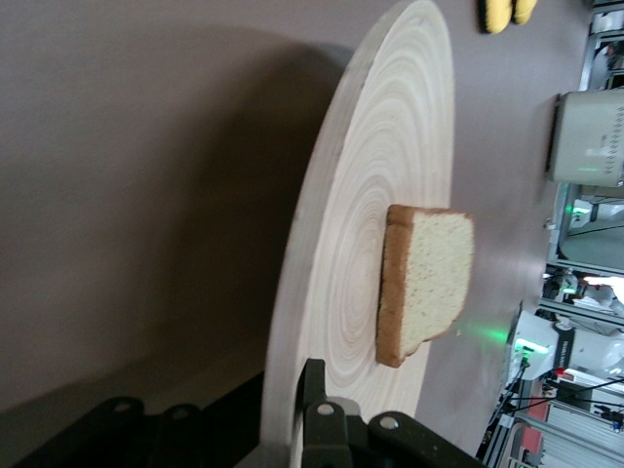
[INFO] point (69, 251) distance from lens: 0.123 meters.
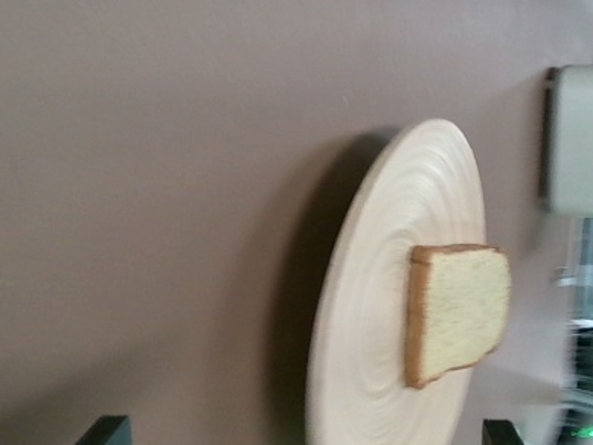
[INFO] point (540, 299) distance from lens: 1.039 meters.
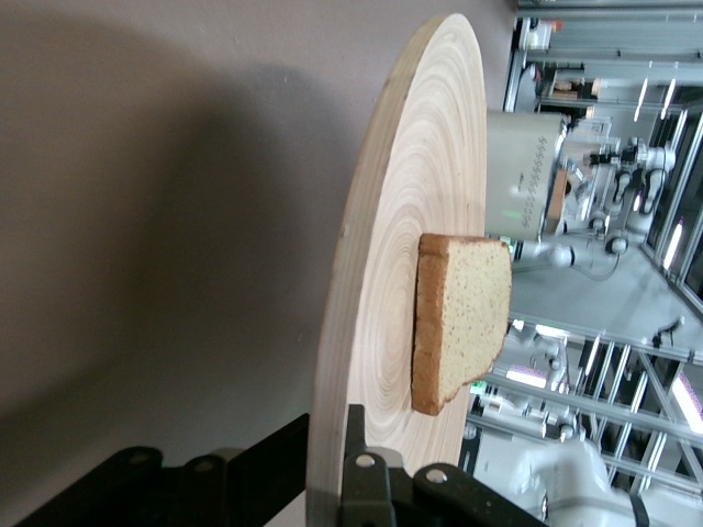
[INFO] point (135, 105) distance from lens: 0.165 meters.
